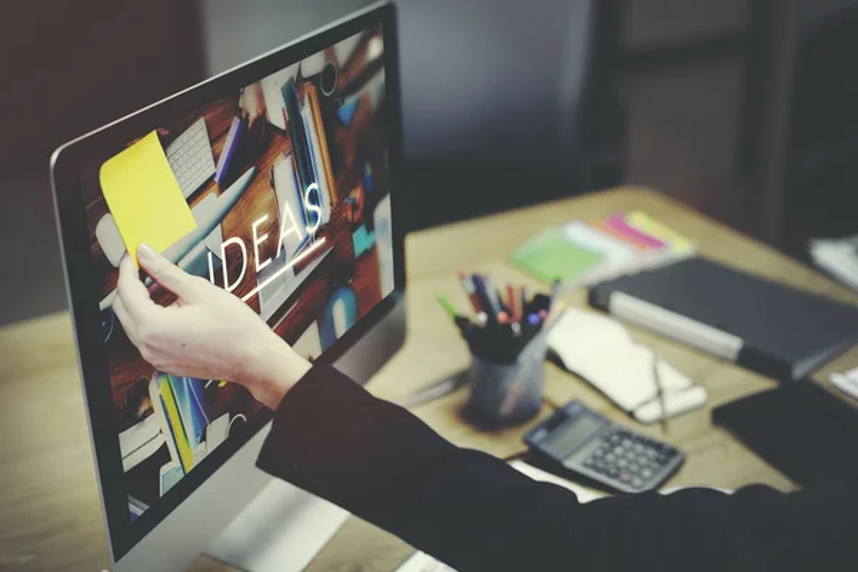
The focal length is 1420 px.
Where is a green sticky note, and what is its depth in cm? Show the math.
Pixel: (554, 258)
Edge pixels: (512, 253), (599, 260)
Size in pixels = sqrt((599 - 512)^2 + (260 - 253)^2) = 87 px
Physical size ≈ 9.8 cm
Depth = focal length * physical size / size in pixels = 1420 * 9.8 / 87 = 160.0 cm
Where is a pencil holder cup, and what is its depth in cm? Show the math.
Pixel: (509, 385)
Edge pixels: (474, 412), (546, 349)
Size in pixels = sqrt((546 - 474)^2 + (412 - 349)^2) = 96 px
Physical size ≈ 8.9 cm
Depth = focal length * physical size / size in pixels = 1420 * 8.9 / 96 = 131.6 cm
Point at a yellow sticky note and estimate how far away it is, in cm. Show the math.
Pixel: (145, 196)
Edge pixels: (129, 148), (163, 249)
Size in pixels = sqrt((163 - 129)^2 + (249 - 148)^2) = 107 px
Physical size ≈ 7.7 cm
Depth = focal length * physical size / size in pixels = 1420 * 7.7 / 107 = 102.2 cm
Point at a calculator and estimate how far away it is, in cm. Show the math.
Pixel: (604, 451)
Edge pixels: (534, 428), (674, 472)
Size in pixels = sqrt((674 - 534)^2 + (472 - 428)^2) = 147 px
Physical size ≈ 13.2 cm
Depth = focal length * physical size / size in pixels = 1420 * 13.2 / 147 = 127.5 cm
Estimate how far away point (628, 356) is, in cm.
141.1
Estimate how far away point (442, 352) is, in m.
1.437
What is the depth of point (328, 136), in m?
1.186
